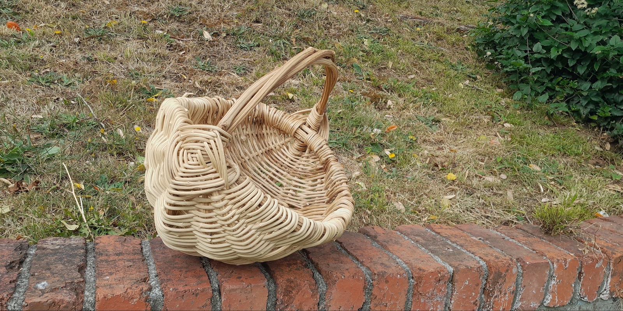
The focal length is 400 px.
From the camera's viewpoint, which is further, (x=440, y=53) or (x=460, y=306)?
(x=440, y=53)

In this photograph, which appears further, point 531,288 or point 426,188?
point 426,188

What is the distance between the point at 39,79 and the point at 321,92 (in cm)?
170

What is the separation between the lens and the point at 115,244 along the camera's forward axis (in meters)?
1.24

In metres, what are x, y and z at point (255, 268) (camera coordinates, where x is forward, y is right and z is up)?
(1.17, -0.16, -0.33)

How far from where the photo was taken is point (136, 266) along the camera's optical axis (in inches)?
44.3

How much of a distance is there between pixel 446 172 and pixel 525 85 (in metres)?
1.43

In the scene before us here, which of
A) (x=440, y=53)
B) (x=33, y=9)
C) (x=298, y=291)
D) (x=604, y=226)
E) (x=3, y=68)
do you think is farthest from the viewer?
(x=440, y=53)

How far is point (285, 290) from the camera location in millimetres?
1140

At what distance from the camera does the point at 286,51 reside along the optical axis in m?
3.22

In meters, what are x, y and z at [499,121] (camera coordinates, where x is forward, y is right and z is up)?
(2.94, 1.37, 0.25)

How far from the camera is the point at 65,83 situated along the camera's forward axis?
91.4 inches

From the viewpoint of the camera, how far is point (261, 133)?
161 centimetres

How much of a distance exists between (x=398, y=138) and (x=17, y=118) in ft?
6.74

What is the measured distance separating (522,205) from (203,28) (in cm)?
260

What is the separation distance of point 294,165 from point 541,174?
5.39 ft

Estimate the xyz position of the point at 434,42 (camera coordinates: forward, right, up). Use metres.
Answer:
(3.94, 1.20, 1.10)

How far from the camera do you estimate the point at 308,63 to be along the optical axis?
4.23ft

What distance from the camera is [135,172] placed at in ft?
5.95

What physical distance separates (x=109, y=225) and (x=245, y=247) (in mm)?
798

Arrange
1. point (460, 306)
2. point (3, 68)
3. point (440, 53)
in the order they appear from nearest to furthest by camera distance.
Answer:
point (460, 306) → point (3, 68) → point (440, 53)

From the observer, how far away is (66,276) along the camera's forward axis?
1032mm
